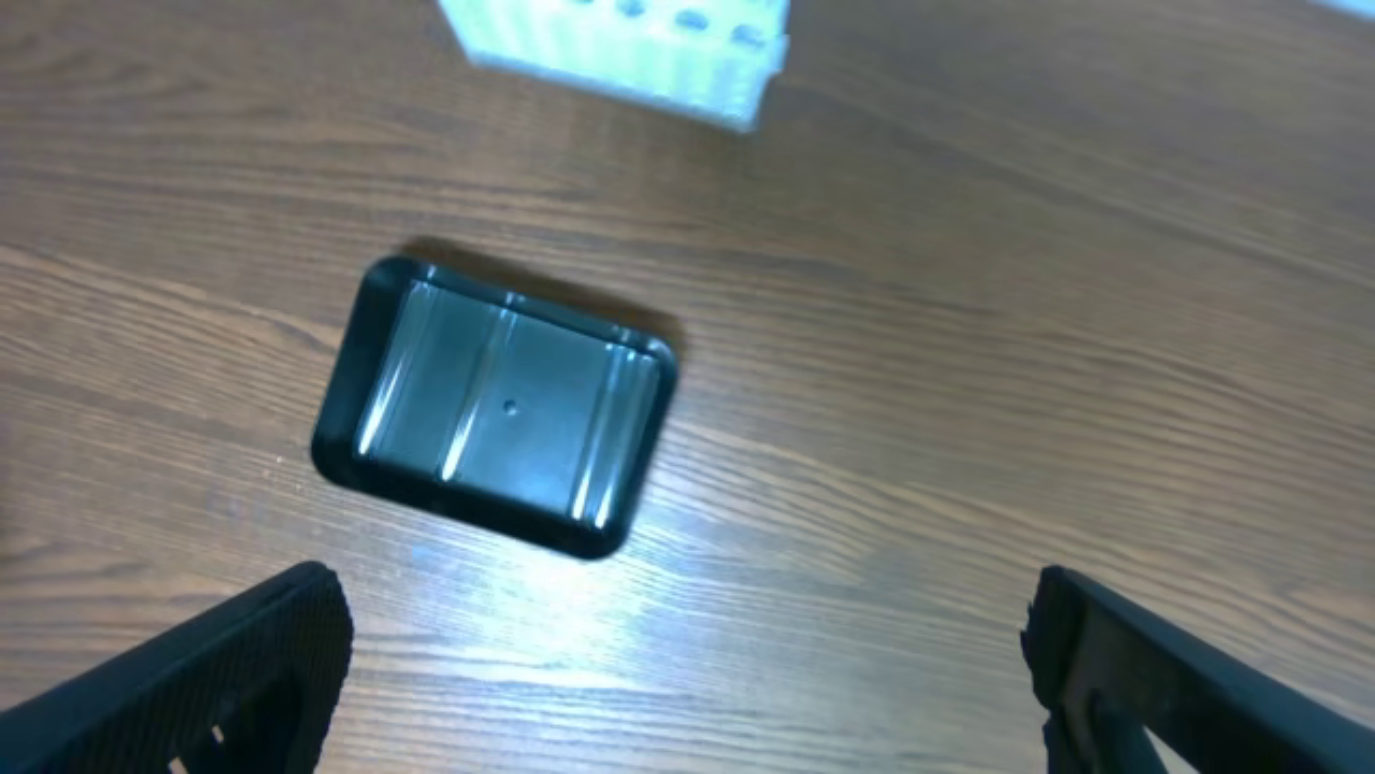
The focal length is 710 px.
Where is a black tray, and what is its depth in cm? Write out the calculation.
Location: (499, 396)
Endpoints: (338, 360), (648, 457)
Size in pixels = √((648 − 338)² + (457 − 360)²) = 325 px
True size ≈ 19.1 cm
Distance = focal length × true size / size in pixels = 710 × 19.1 / 325 = 41.7 cm
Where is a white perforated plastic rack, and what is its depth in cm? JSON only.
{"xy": [675, 54], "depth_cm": 38.0}
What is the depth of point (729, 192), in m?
0.44
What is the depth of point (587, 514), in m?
0.43
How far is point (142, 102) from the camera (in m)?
0.41
